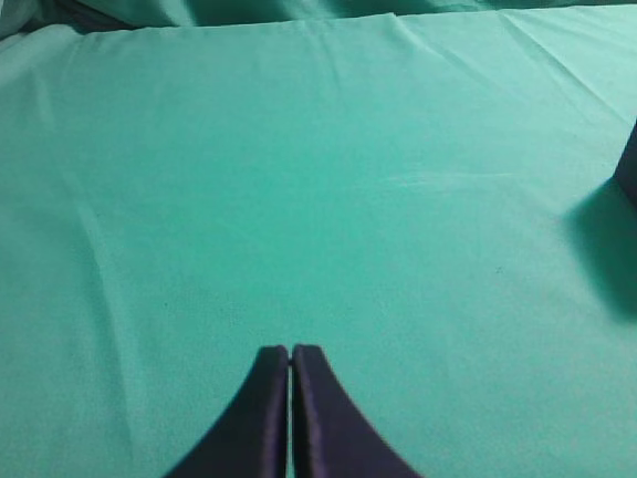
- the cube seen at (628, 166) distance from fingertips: 34.0 cm.
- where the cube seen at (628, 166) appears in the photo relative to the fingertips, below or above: Above.
